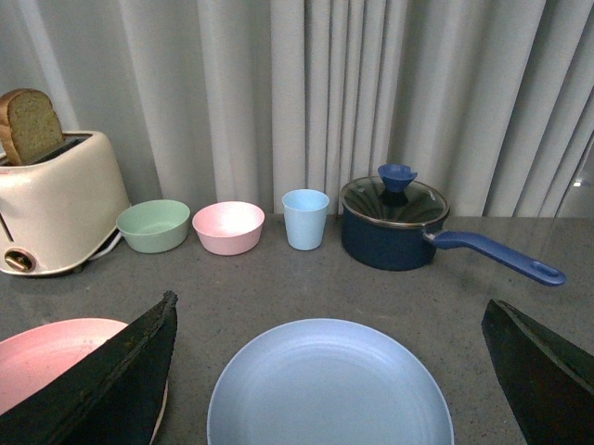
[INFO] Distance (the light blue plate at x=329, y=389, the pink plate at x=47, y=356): 0.308 m
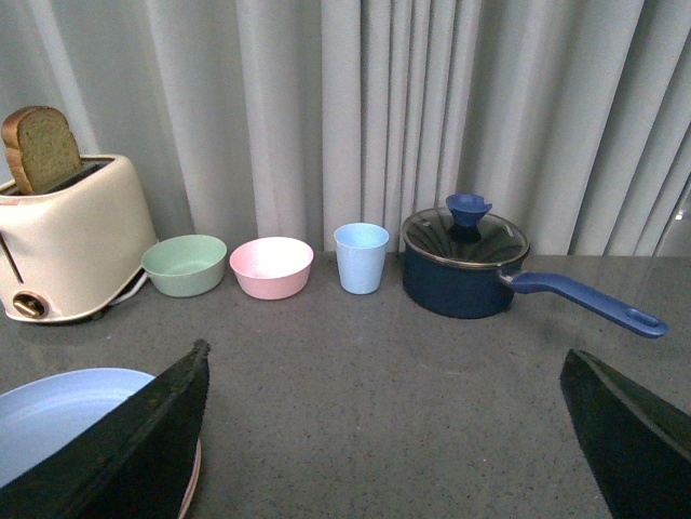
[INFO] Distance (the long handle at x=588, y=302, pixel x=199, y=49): 0.568 m
